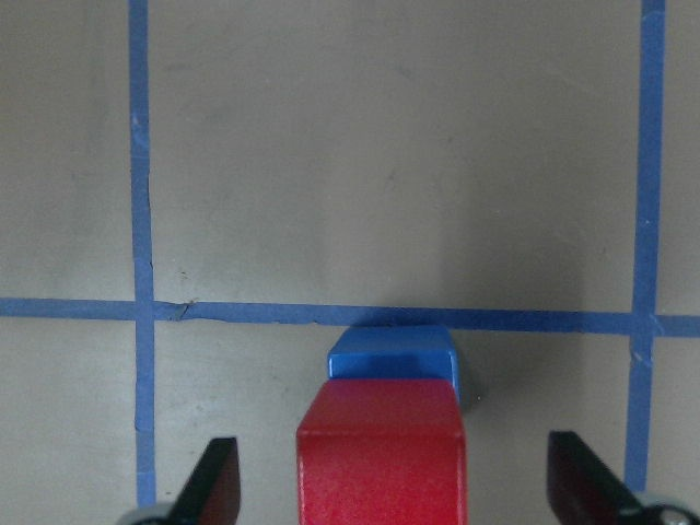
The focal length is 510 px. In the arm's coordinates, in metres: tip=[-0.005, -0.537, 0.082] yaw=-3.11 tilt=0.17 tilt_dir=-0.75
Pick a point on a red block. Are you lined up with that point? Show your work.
Red block: pixel (383, 448)
Spot straight below the gripper: (389, 445)
Offset right in the image ≈ -0.002 m
Offset up in the image ≈ 0.002 m
Image right, in the arm's axes = (cos(yaw), sin(yaw)) = (cos(-3.11), sin(-3.11)) = (-1.000, -0.032)
Image up, in the arm's axes = (-sin(yaw), cos(yaw)) = (0.032, -1.000)
Move = offset right × image right + offset up × image up = -0.002 × (-1.000, -0.032) + 0.002 × (0.032, -1.000) = (0.002, -0.002) m
Target = tip + move = (-0.005, -0.537) + (0.002, -0.002) = (-0.003, -0.539) m
Distance to move = √(0.002² + (-0.002)²) = 0.003 m
Lined up (within 0.02 m)? 0.003 < 0.02, so yes
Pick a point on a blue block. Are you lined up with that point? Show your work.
Blue block: pixel (397, 352)
Spot straight below the gripper: (389, 445)
Offset right in the image ≈ 0.002 m
Offset up in the image ≈ 0.023 m
Image right, in the arm's axes = (cos(yaw), sin(yaw)) = (cos(-3.11), sin(-3.11)) = (-1.000, -0.032)
Image up, in the arm's axes = (-sin(yaw), cos(yaw)) = (0.032, -1.000)
Move = offset right × image right + offset up × image up = 0.002 × (-1.000, -0.032) + 0.023 × (0.032, -1.000) = (-0.001, -0.023) m
Target = tip + move = (-0.005, -0.537) + (-0.001, -0.023) = (-0.006, -0.560) m
Distance to move = √((-0.001)² + (-0.023)²) = 0.023 m
Lined up (within 0.02 m)? 0.023 ≥ 0.02, so no
